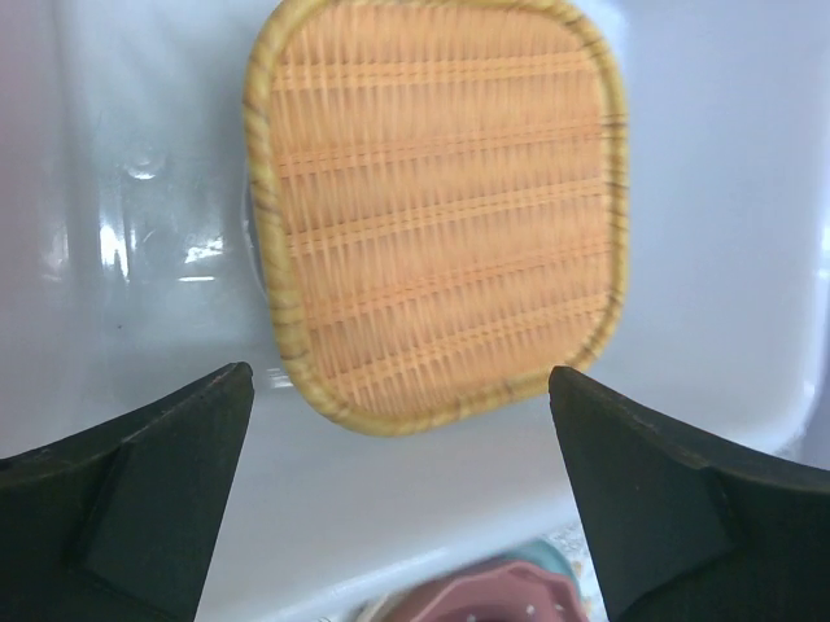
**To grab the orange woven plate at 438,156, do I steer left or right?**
That's right.

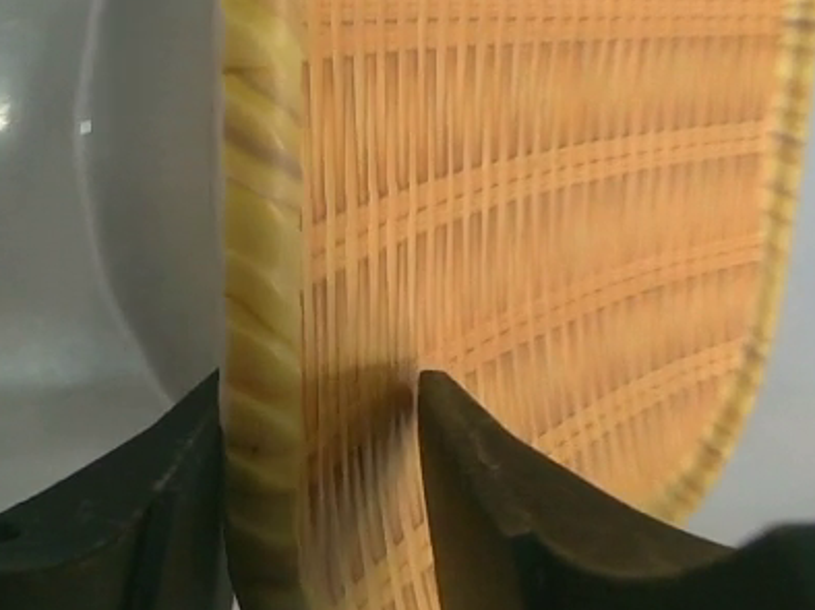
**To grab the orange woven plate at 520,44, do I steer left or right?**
That's right.

